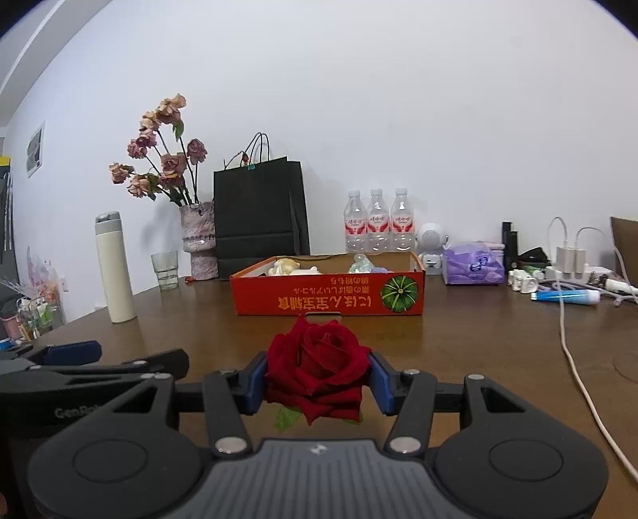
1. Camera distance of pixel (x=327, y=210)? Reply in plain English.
I'd estimate 32.9 in.
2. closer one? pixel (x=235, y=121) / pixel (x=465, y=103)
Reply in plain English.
Pixel (x=465, y=103) sits closer.
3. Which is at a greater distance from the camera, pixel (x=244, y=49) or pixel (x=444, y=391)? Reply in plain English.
It would be pixel (x=244, y=49).
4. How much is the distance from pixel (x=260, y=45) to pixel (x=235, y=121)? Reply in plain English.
Approximately 11.7 in.
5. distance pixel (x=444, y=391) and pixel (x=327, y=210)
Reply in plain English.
It's about 31.1 in.
